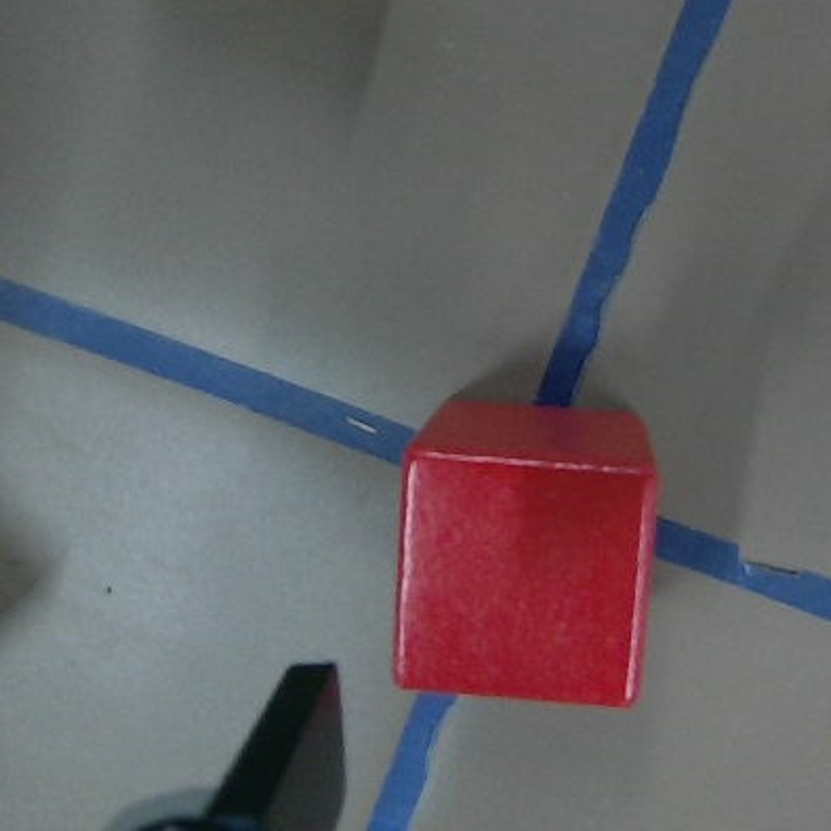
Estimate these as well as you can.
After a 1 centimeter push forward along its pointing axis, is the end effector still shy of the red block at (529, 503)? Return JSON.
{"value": true}
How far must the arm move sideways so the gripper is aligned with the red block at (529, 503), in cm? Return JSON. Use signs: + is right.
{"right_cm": -1.8}
